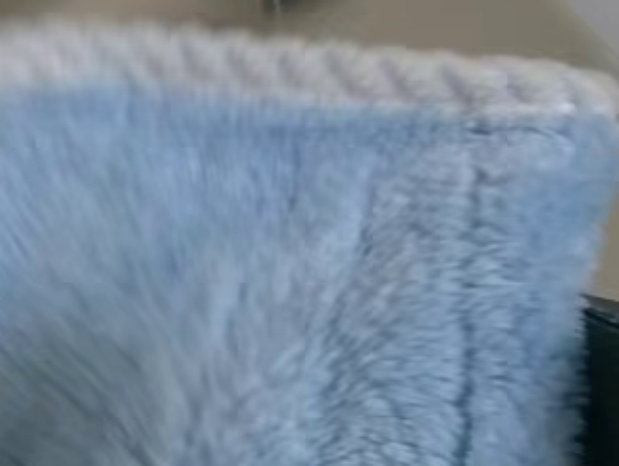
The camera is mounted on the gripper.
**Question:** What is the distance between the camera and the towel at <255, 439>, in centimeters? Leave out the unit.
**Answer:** 8.6

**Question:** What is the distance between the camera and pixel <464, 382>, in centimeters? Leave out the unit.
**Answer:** 8.8

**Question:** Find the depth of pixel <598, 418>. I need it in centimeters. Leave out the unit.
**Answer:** 8.9

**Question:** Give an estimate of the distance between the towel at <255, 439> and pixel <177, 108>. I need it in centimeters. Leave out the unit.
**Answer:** 4.4

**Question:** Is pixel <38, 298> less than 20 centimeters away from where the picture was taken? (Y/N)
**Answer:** Y.

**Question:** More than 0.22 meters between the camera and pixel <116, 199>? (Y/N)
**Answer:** N.

